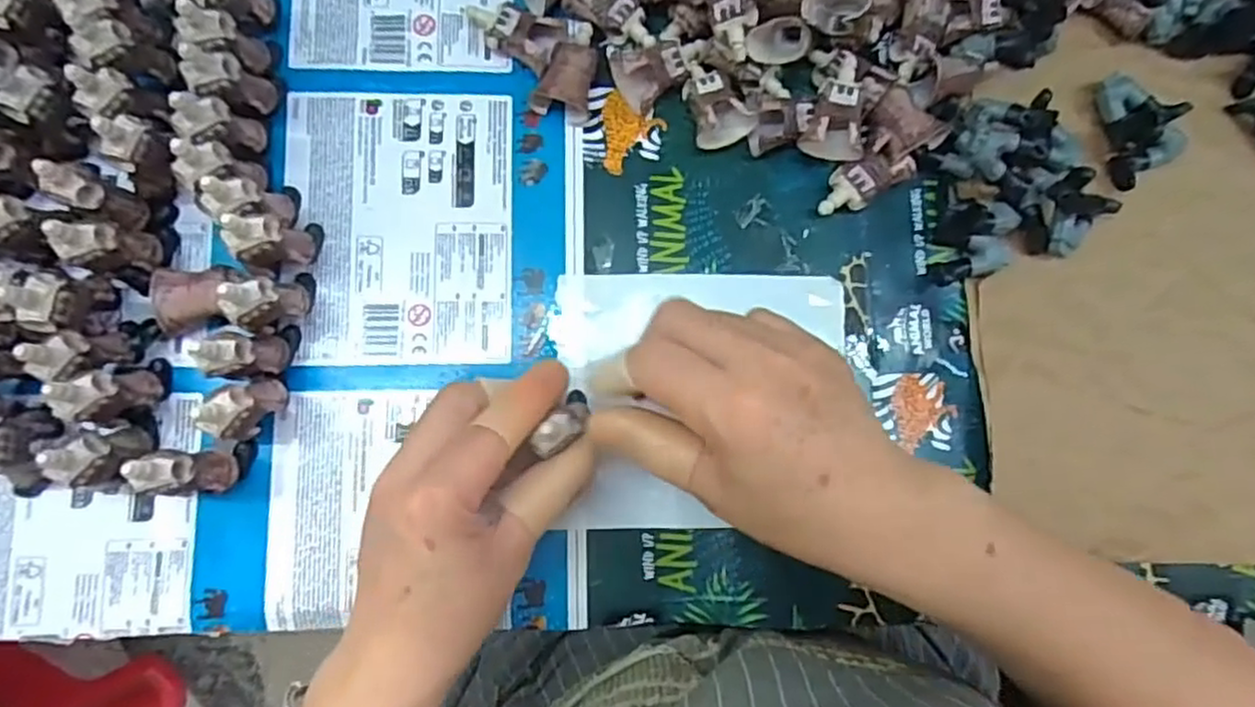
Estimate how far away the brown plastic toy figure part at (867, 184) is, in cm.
35.6
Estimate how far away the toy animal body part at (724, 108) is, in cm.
35.5
